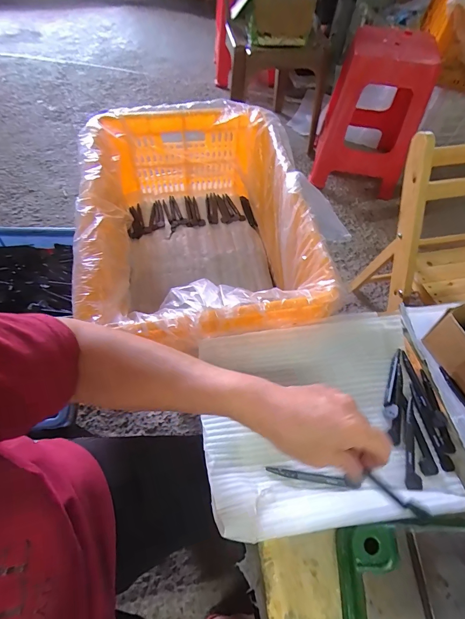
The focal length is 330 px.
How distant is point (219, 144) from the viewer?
0.693 m

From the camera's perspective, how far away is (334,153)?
124.8cm

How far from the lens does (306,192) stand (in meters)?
0.571

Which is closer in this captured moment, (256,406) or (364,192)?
(256,406)

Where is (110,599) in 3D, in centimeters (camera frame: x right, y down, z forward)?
(-11.3, 27.0, 30.7)

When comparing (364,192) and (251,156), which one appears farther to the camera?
(364,192)

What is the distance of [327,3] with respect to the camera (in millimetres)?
1329

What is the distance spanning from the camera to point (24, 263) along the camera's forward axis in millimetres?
686

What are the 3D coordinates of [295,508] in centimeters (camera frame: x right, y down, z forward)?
(6.0, 19.2, 31.8)

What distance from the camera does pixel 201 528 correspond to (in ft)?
1.259

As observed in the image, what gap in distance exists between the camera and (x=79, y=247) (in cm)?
44.8

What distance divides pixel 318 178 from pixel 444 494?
4.084ft

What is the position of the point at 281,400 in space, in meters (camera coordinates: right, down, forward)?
(0.041, 0.076, 0.276)

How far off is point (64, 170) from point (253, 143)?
0.997m

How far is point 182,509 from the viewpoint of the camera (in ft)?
1.270

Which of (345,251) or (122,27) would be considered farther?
(122,27)

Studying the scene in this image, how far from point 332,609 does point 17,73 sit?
6.819 feet

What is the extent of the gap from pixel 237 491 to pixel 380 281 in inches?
38.15

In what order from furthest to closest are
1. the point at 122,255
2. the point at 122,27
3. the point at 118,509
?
the point at 122,27, the point at 122,255, the point at 118,509

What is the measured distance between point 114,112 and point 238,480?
656mm

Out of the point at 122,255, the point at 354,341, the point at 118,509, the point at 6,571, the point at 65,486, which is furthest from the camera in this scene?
the point at 122,255

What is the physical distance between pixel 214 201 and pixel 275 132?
21.1 centimetres

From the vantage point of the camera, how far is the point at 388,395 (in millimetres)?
400
